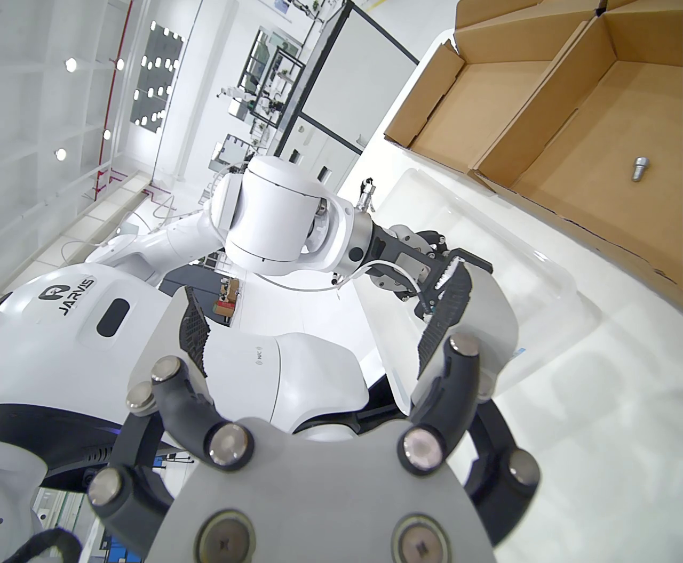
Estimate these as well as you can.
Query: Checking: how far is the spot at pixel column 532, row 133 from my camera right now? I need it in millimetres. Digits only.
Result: 301
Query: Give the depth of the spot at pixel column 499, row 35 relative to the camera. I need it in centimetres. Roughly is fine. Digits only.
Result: 39
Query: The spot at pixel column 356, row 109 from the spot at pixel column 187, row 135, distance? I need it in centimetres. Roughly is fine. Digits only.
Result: 591
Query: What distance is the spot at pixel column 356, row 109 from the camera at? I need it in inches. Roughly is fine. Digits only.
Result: 37
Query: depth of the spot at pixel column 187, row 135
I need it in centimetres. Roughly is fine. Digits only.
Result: 542
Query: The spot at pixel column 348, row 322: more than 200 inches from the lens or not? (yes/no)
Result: No
